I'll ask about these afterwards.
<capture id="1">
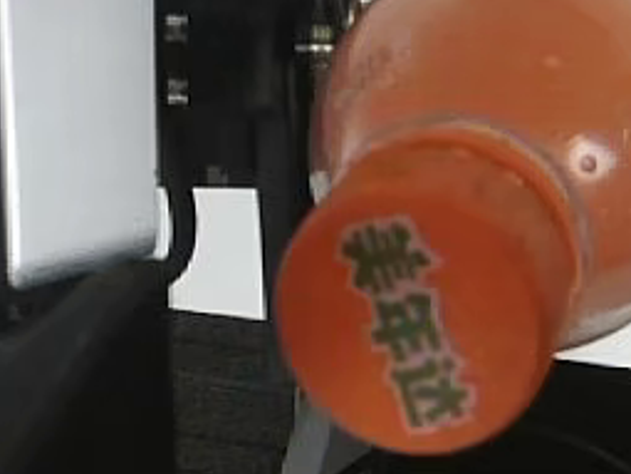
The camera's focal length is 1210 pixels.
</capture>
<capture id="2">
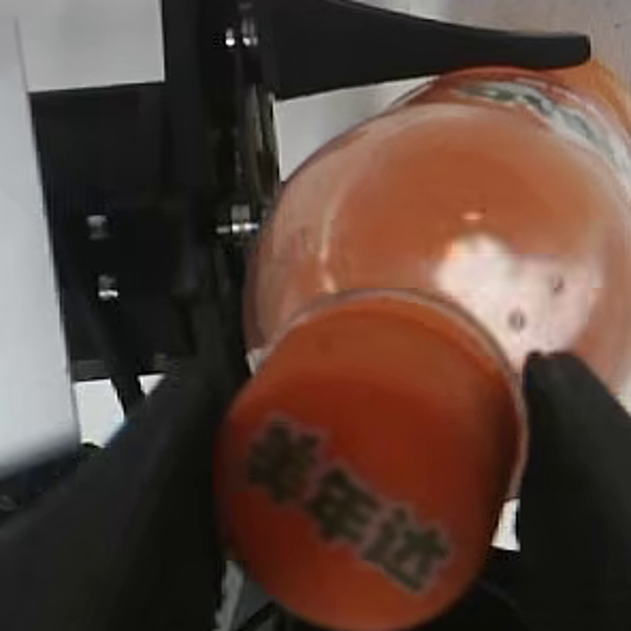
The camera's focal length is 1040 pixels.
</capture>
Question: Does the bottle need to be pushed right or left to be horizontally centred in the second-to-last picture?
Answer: left

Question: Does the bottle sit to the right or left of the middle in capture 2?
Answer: right

